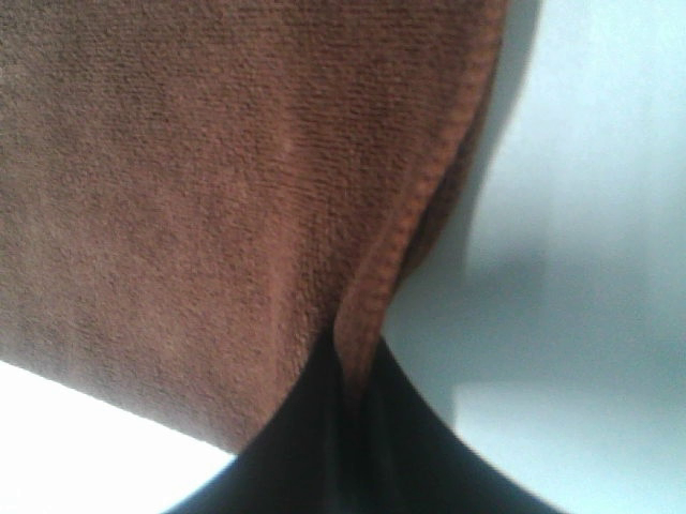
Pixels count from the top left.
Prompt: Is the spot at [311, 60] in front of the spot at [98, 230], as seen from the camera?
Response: Yes.

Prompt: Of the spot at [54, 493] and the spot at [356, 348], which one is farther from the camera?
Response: spot at [54, 493]

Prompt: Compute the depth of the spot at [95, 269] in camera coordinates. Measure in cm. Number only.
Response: 16.5

